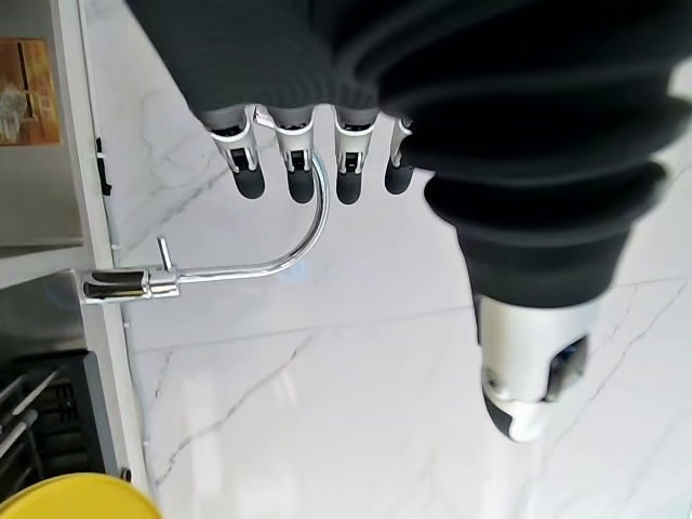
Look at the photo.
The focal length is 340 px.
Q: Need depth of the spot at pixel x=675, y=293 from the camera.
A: It's 90.9 centimetres away.
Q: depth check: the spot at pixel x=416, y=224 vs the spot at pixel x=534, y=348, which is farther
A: The farther one is the spot at pixel x=416, y=224.
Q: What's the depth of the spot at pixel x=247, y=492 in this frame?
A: 62.5 centimetres, roughly.
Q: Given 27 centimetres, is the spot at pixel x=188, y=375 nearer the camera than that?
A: No
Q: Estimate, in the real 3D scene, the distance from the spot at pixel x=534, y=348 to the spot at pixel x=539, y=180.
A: The distance is about 9.4 centimetres.
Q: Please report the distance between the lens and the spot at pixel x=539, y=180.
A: Estimated at 6.8 centimetres.
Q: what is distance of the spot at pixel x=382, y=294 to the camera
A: Close to 64.7 centimetres.
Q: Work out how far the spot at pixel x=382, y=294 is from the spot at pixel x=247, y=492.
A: That's roughly 44.4 centimetres.
